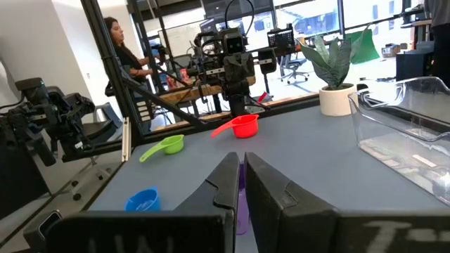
Input: Tell me the end-effector-frame translation to the blue cup. Measure in centimeters. Reply in plain English.
Output: 15.9 cm to the left, 21.4 cm down and 23.8 cm forward from the fingertips.
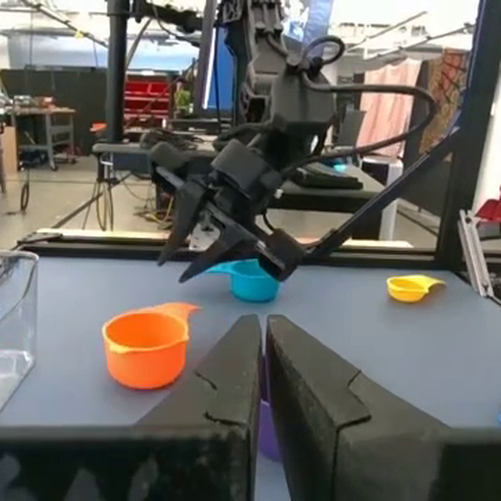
Input: Tell me the end-effector-frame translation to the orange cup. Measure in centimeters. Reply in plain English.
Output: 8.4 cm to the left, 16.0 cm down and 27.8 cm forward from the fingertips.
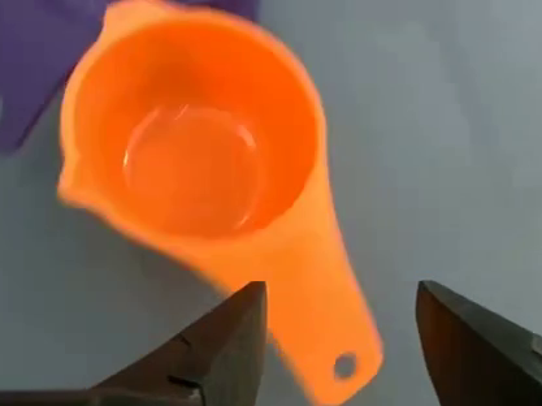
Input: Tell me the end-effector-frame translation to the orange cup. Measure in centimeters. Reply in plain English.
Output: 6.6 cm to the left, 3.7 cm up and 10.1 cm forward from the fingertips.
